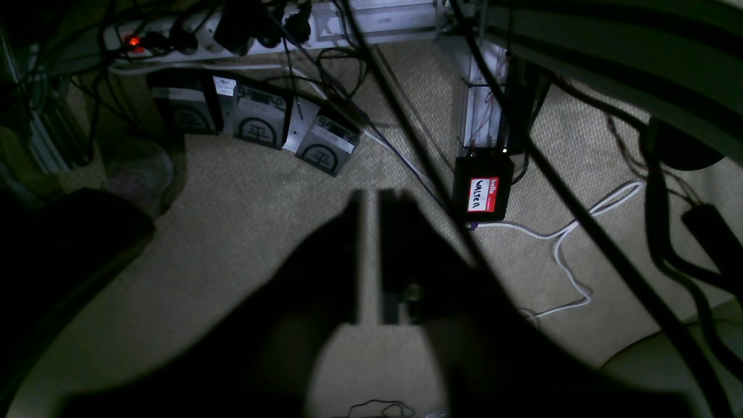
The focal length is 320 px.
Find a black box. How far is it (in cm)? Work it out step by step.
Pixel: (484, 187)
Opposite edges: (453, 188), (509, 188)
Span in pixels = 509 - 453 = 56 px
Real span ~ 10.2 cm
Depth = focal length * real span / span in pixels = 320 * 10.2 / 56 = 58.3 cm
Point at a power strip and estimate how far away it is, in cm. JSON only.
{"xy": [206, 41], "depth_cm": 42.0}
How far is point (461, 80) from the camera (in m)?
0.52
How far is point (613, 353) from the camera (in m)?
1.07
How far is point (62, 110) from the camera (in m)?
0.54
